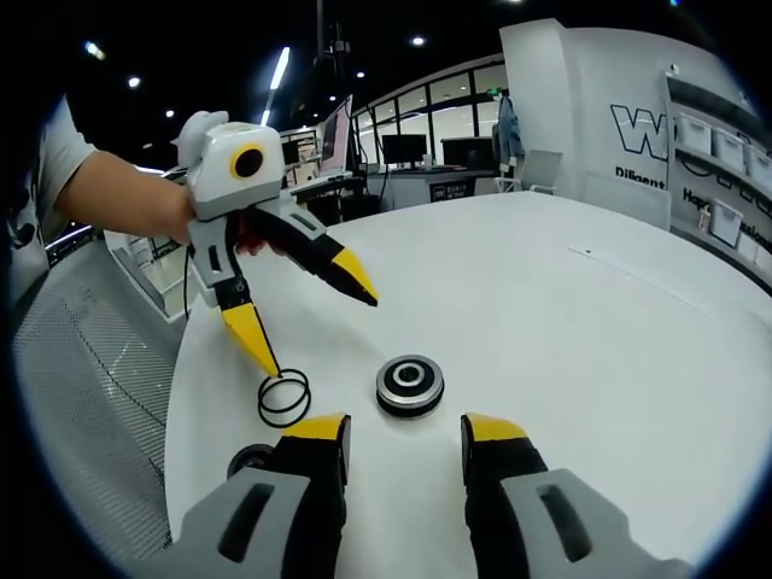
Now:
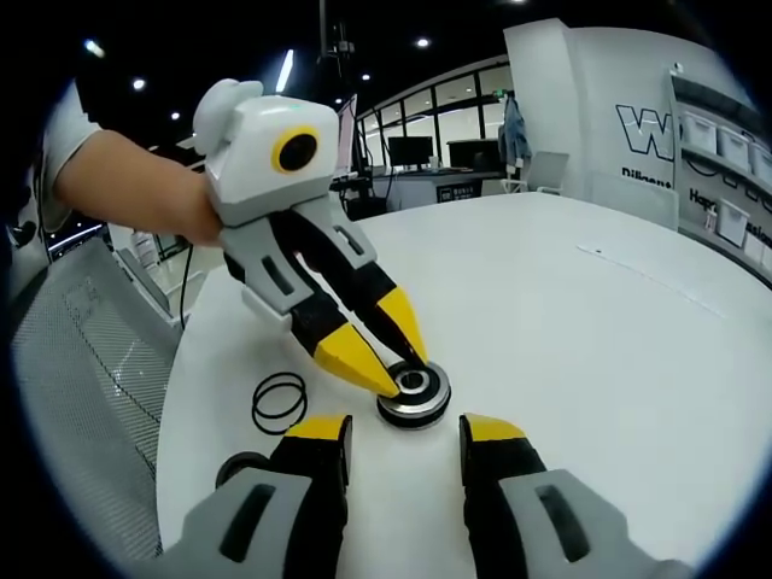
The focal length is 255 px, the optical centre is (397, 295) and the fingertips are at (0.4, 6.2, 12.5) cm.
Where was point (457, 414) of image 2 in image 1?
[456, 411]
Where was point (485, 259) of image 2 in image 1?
[476, 259]
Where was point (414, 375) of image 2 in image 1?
[410, 369]
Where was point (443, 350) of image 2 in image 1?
[436, 345]
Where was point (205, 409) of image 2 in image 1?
[211, 406]
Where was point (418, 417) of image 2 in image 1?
[414, 408]
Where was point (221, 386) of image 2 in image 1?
[225, 383]
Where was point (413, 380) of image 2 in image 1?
[409, 374]
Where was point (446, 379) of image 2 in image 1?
[440, 373]
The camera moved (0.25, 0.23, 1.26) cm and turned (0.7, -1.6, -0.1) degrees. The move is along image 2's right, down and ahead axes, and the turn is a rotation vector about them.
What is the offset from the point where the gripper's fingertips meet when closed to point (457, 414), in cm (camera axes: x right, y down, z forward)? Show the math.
In image 1: (456, 411)
Lens distortion: small
Without the rotation = (456, 411) rotated by (-0.7, 1.6, 0.1) degrees = (464, 416)
Parallax in x = 464 - 457 = 7 px, too small to triangulate
Depth by eye ≈ 13.3 cm
Right of the camera ≈ 3.5 cm
Down from the camera ≈ 6.9 cm
Offset = (right, down, depth) - fingertips = (3.5, 6.9, 13.3) - (0.4, 6.2, 12.5) = (3.1, 0.7, 0.8) cm
Between the fingers? maybe
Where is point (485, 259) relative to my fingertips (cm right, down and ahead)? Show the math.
In image 1: (476, 259)
Lens distortion: small
Without the rotation = (476, 259) rotated by (-0.7, 1.6, 0.1) degrees = (484, 262)
Parallax in y = 262 - 259 = 3 px, too small to triangulate
Depth by eye ≈ 32.0 cm
Right of the camera ≈ 11.6 cm
Down from the camera ≈ -4.7 cm
Offset = (right, down, depth) - fingertips = (11.6, -4.7, 32.0) - (0.4, 6.2, 12.5) = (11.2, -10.9, 19.5) cm
Between the fingers? no
